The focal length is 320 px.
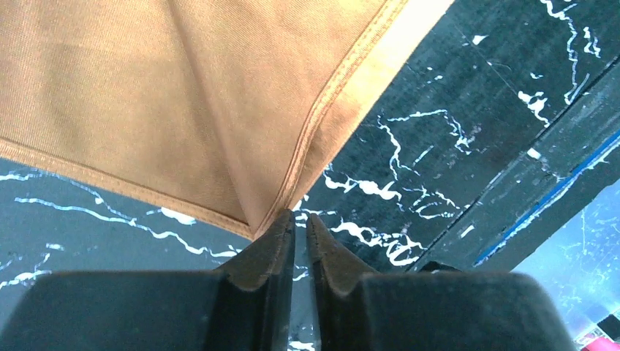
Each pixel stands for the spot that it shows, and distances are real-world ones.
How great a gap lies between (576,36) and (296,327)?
0.903ft

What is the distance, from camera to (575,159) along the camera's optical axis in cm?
24.1

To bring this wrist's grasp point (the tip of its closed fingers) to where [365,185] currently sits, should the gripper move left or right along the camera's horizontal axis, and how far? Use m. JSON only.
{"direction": "right", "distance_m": 0.040}

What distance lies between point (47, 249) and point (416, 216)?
22.1 centimetres

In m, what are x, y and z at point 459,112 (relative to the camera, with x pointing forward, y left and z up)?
(0.183, -0.090, 0.038)

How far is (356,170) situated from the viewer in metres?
0.186

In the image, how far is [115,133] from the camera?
13.5cm

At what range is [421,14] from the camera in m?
0.137

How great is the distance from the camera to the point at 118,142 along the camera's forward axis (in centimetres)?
13.7

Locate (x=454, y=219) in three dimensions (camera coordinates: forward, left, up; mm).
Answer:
(241, -115, -32)

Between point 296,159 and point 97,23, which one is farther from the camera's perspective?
point 296,159

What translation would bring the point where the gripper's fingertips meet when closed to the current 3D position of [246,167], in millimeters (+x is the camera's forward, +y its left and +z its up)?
(8, 26, 23)

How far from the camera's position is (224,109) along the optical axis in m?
0.140

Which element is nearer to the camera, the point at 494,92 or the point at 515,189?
the point at 494,92

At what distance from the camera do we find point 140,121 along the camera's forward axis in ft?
0.444

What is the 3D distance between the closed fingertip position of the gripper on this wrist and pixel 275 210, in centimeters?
2.1

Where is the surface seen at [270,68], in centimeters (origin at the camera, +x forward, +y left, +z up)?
(13.7, 1.5, 4.8)

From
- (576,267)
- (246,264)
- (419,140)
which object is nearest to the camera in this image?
(246,264)

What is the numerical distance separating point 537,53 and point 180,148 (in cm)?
19.8

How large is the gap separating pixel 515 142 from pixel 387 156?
0.315 feet

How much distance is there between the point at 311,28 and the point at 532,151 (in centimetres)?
18.8

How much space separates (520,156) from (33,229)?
11.62 inches

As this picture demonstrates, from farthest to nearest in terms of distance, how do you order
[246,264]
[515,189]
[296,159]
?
[515,189]
[296,159]
[246,264]

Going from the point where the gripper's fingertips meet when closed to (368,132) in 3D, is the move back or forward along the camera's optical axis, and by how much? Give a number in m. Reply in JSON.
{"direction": "forward", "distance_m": 0.023}

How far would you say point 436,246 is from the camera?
0.256m

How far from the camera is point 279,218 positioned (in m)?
0.131

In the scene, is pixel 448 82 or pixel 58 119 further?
pixel 448 82
